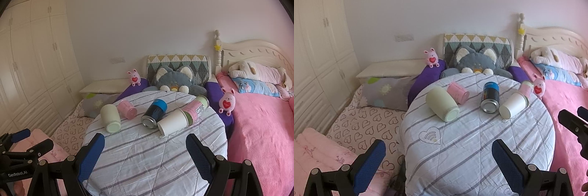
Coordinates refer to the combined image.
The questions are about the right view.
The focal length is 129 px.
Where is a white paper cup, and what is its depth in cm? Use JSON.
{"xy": [512, 105], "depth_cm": 36.5}
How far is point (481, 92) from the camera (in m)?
0.52
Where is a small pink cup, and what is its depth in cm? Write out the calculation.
Pixel: (459, 93)
Edge pixels: (449, 84), (466, 101)
Size in pixels = sqrt((466 - 449)^2 + (101 - 84)^2) = 24 px
Real size: about 8.6 cm
Depth = focal length * real size / size in pixels = 129 * 8.6 / 24 = 46.2 cm
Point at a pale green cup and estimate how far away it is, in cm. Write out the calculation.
Pixel: (442, 104)
Edge pixels: (430, 90), (454, 119)
Size in pixels = sqrt((454 - 430)^2 + (119 - 90)^2) = 38 px
Real size: about 12.4 cm
Depth = focal length * real size / size in pixels = 129 * 12.4 / 38 = 42.1 cm
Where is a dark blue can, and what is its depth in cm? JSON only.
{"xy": [490, 96], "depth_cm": 39.8}
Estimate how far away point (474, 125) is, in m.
0.39
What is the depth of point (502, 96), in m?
0.48
